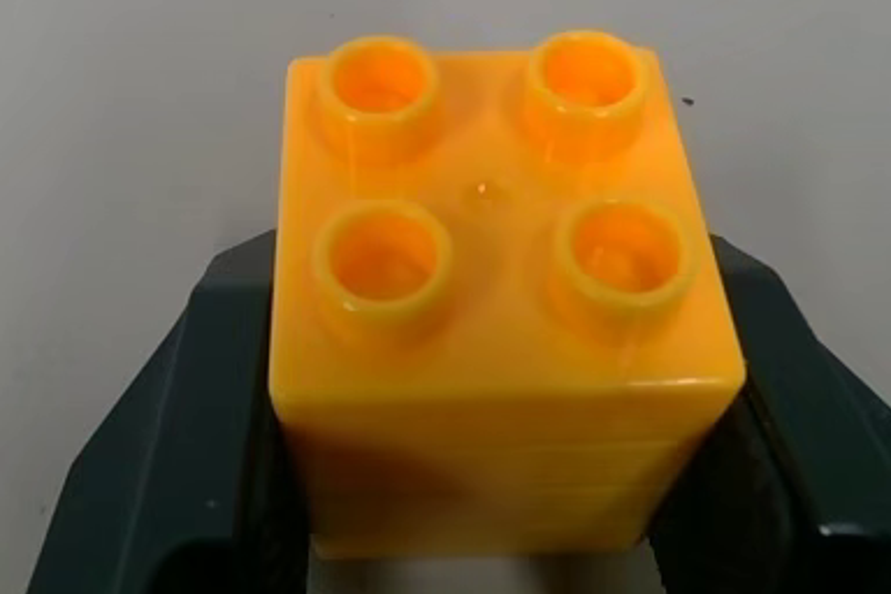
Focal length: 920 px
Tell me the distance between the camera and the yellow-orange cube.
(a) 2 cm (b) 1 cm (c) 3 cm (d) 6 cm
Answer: (d) 6 cm
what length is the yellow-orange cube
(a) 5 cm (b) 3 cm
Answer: (a) 5 cm
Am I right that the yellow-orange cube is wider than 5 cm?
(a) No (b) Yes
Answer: (a) No
